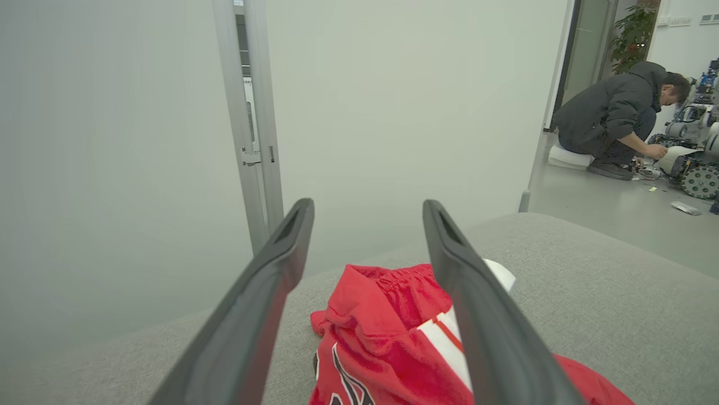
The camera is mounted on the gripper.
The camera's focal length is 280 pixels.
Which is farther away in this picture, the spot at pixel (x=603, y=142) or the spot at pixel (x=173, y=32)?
spot at pixel (x=603, y=142)
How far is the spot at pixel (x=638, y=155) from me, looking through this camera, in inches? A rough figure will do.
79
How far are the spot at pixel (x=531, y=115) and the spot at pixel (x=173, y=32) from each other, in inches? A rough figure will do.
40
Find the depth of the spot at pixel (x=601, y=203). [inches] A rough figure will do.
66
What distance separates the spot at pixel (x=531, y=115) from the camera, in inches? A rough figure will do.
36
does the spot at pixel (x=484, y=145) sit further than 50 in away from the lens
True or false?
false
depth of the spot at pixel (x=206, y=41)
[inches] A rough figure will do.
18
